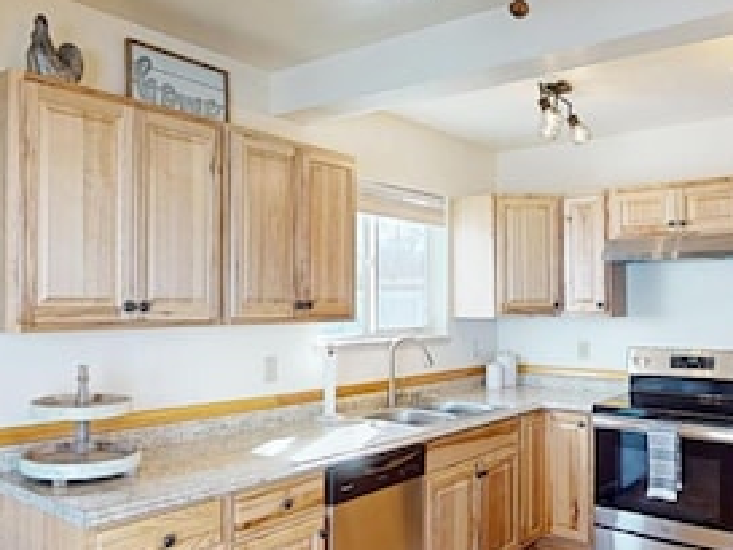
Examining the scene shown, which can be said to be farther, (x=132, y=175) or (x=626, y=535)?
(x=626, y=535)

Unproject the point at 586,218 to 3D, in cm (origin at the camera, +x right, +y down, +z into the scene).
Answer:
(130, -33, 420)

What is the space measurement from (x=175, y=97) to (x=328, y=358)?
52.1 inches

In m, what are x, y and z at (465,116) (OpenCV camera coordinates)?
(0.56, -0.88, 4.04)

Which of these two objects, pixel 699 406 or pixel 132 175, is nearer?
pixel 132 175

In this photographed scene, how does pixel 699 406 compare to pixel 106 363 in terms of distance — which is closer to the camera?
pixel 106 363

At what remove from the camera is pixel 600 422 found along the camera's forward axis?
3.74 metres

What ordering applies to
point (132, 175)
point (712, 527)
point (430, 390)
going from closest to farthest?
point (132, 175) < point (712, 527) < point (430, 390)

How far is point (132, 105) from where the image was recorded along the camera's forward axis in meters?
2.36

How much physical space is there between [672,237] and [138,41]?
2.81m

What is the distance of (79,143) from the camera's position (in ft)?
7.26

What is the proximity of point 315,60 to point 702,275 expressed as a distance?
8.30 ft

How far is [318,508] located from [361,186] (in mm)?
1851

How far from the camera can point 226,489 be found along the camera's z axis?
7.16 feet

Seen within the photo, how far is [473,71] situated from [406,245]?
1.85 metres

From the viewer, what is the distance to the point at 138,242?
2360mm

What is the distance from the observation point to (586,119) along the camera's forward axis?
3.99 m

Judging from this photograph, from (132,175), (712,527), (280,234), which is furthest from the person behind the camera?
(712,527)

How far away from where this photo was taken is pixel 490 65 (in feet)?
8.14

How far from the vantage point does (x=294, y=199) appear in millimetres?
2920

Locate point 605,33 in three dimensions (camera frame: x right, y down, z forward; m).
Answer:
(0.74, -0.74, 2.22)

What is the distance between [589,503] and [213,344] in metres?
2.23

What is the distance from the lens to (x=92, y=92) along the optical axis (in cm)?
225
